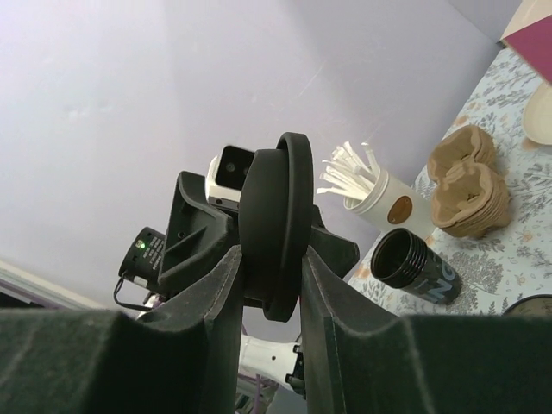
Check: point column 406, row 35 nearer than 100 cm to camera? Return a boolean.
true
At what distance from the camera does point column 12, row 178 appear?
about 70.8 cm
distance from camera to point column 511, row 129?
about 60.6 cm
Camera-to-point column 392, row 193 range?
about 62.5 cm
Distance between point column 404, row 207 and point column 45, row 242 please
about 76.4 cm
